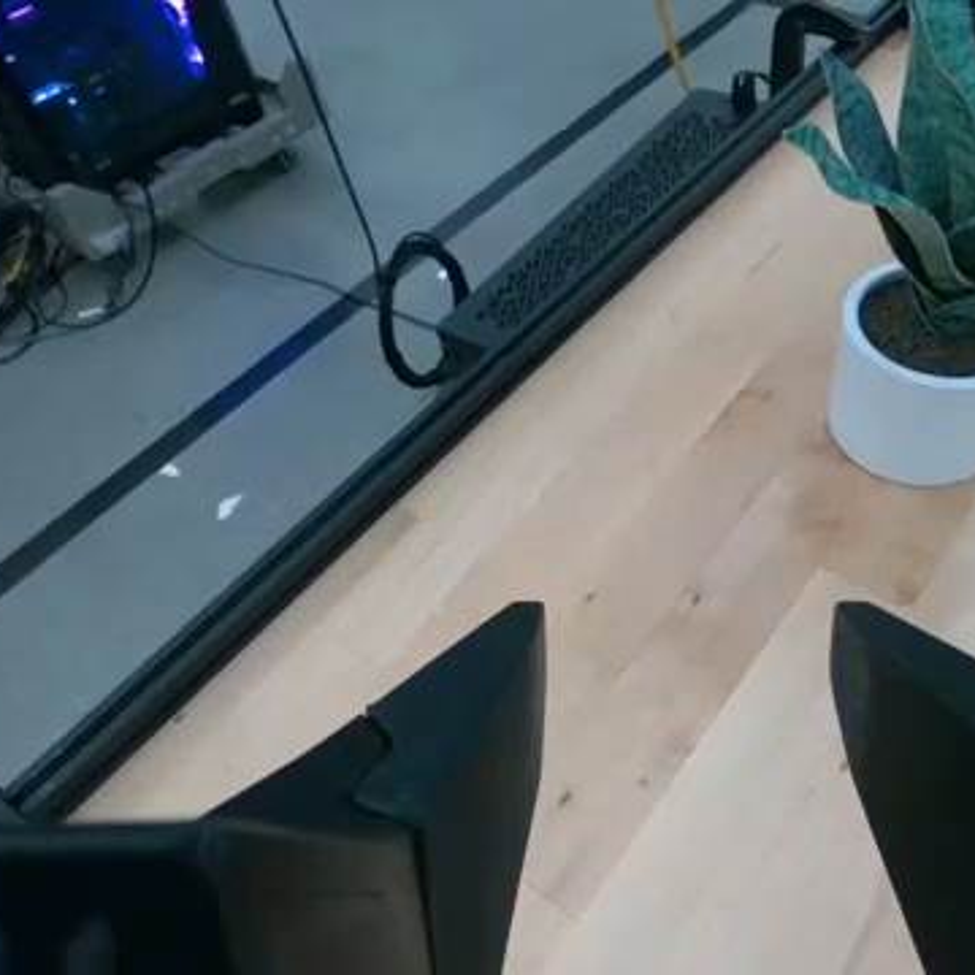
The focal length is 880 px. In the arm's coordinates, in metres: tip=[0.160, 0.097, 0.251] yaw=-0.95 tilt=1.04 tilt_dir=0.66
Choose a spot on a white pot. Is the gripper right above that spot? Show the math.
White pot: pixel (935, 383)
Where the gripper would land: below the image
Gap right in the image ≈ 0.122 m
Gap up in the image ≈ 0.239 m
Image right, in the arm's axes = (cos(yaw), sin(yaw)) = (cos(-0.95), sin(-0.95)) = (0.582, -0.813)
Image up, in the arm's axes = (-sin(yaw), cos(yaw)) = (0.813, 0.582)
Move = gap right * image right + gap up * image up = 0.122 * (0.582, -0.813) + 0.239 * (0.813, 0.582) = (0.265, 0.040) m
Goal = tip + move = (0.160, 0.097) + (0.265, 0.040) = (0.425, 0.137) m
Distance to move = sqrt(0.265^2 + 0.040^2) = 0.268 m
Lined up (within 0.02 m)? 0.268 >= 0.02, so no
